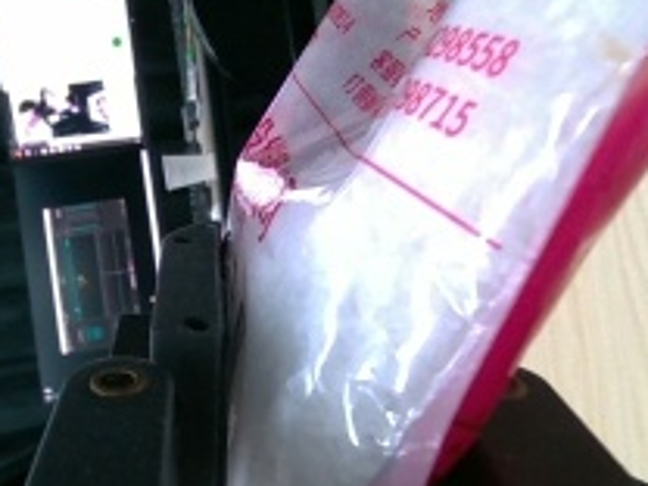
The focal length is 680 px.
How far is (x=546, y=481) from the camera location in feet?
0.21

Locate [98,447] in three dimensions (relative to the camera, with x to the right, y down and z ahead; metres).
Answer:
(-0.022, 0.020, 0.062)

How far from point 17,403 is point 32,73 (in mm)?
1218

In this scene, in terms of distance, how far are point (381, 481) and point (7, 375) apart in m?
2.57

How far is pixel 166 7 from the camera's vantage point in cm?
203.3

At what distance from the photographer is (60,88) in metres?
1.82

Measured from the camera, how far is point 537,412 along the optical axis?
7.7 cm

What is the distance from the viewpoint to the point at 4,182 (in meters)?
2.36

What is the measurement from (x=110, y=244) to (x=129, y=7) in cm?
66.4

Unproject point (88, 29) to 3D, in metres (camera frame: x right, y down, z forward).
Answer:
(-0.652, -0.592, 1.834)

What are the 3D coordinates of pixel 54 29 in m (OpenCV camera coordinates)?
(-0.743, -0.591, 1.813)

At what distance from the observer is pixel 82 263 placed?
1.89 metres

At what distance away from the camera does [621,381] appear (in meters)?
0.37

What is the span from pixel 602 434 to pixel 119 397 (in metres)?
0.37

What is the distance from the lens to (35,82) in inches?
71.06

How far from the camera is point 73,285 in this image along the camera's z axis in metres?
1.89
